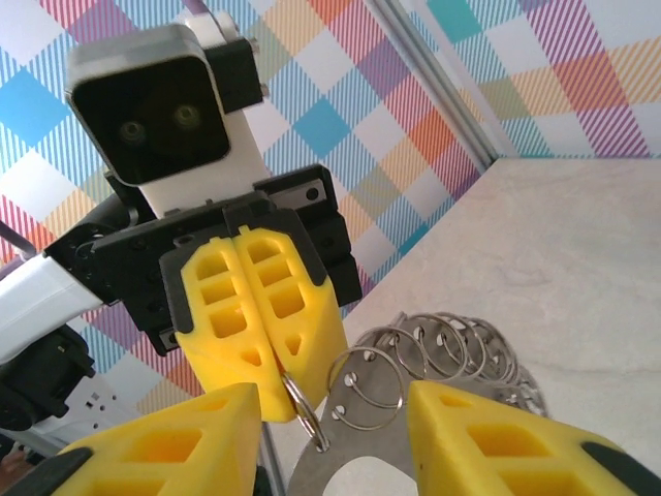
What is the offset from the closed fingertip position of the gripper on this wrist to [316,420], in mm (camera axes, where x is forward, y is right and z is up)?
(20, -4, -13)

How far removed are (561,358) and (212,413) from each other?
48.1 cm

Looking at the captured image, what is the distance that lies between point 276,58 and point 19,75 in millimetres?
413

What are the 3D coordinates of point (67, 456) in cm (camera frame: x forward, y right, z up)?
(6.3, -4.1, -3.3)

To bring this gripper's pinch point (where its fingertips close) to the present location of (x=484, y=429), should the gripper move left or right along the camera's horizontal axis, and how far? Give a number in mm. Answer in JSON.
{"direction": "right", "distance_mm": 26}

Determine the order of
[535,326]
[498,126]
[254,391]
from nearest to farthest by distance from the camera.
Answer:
[254,391]
[535,326]
[498,126]

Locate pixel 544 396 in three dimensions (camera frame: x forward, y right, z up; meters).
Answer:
(0.433, 0.236, -0.158)

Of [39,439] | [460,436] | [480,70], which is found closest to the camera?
[460,436]

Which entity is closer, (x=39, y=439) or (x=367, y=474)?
(x=39, y=439)

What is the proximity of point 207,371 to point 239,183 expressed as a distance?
8.2 centimetres

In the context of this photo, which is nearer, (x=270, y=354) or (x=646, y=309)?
(x=270, y=354)

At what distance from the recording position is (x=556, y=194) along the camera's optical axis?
2.136 ft

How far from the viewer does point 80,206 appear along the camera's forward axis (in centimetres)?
69.3

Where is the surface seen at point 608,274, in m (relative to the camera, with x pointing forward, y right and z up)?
(0.486, 0.342, -0.030)

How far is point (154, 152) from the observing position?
0.454 ft

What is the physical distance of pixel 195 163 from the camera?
14.9 centimetres

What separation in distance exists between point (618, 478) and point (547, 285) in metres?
0.54

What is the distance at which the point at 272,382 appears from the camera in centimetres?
10.8

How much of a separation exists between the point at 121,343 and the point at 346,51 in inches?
27.47

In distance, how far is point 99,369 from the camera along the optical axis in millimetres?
752

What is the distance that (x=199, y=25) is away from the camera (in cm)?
13.3

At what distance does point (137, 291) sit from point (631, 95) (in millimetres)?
663

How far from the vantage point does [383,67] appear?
0.80 m

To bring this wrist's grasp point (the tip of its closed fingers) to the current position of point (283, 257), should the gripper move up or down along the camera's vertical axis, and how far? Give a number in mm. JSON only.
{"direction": "up", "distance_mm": 32}

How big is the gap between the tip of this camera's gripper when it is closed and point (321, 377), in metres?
0.03

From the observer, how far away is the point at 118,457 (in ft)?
0.20

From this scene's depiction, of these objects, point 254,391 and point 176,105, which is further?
point 176,105
